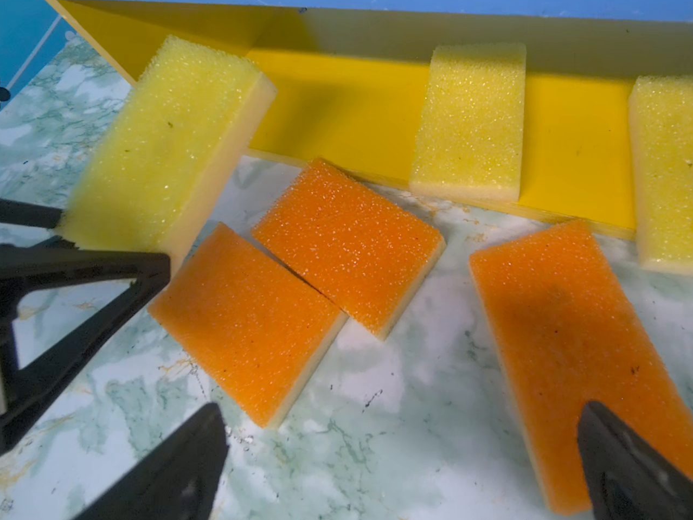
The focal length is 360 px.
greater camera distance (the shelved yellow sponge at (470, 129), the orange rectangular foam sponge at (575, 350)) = The shelved yellow sponge
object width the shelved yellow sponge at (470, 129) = 6.6 centimeters
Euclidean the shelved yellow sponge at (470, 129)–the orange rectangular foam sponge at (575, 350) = 13.6 centimeters
